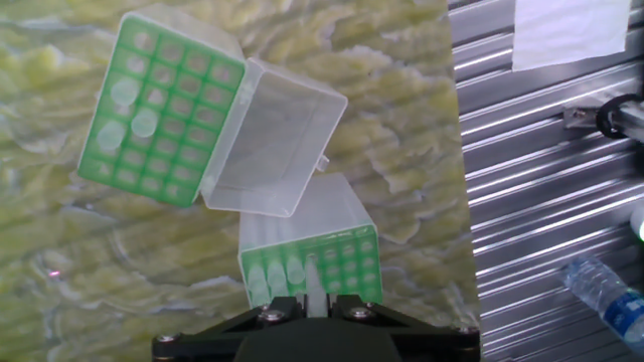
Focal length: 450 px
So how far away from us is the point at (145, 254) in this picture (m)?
approx. 0.517 meters
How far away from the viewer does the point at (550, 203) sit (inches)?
approx. 23.6 inches
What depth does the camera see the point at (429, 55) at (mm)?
approx. 478 millimeters
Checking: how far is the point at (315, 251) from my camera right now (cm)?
approx. 40.0 centimeters
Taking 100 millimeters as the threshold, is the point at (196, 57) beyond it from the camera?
yes
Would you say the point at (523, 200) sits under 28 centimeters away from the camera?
no
